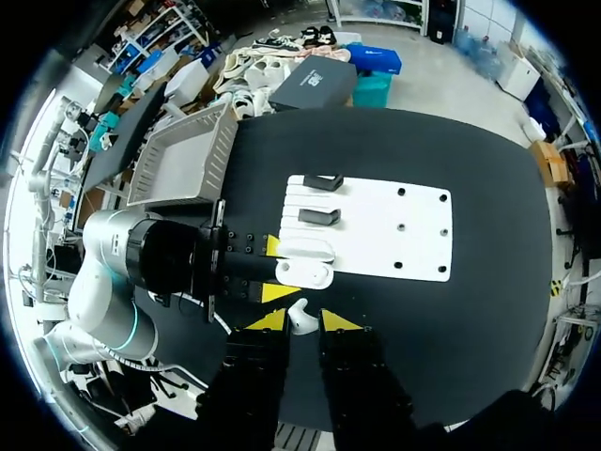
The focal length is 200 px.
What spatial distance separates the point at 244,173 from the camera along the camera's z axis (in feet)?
1.281

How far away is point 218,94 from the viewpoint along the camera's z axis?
0.776 m

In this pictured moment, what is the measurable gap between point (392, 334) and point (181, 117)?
65.54 inches

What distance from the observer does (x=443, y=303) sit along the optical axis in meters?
0.260

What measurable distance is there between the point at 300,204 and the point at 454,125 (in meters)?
0.396

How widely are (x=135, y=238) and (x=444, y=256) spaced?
39.7cm

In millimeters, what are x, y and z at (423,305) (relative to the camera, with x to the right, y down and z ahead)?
(195, 115, 270)

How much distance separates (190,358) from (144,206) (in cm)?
43.4

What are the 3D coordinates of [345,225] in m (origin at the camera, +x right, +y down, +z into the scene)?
(0.065, -0.016, 0.314)

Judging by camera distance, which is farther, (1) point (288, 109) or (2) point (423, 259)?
(1) point (288, 109)

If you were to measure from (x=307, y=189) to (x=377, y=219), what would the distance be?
129 millimetres

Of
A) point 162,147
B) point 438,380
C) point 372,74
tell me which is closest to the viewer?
point 438,380

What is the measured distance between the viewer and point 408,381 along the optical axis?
0.819 feet

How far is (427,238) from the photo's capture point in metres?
0.277

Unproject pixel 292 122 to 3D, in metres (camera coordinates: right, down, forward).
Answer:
(-0.027, -0.250, 0.385)

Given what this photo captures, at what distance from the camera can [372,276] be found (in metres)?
0.299

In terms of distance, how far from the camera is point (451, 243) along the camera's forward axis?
0.870 ft

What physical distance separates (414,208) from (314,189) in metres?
0.175

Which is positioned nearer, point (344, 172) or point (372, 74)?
point (344, 172)

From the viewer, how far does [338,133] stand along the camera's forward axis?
35.4cm

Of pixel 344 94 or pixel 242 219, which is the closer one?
pixel 242 219

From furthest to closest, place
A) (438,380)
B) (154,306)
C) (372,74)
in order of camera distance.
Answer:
(372,74), (154,306), (438,380)

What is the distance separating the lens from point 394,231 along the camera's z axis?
11.53 inches
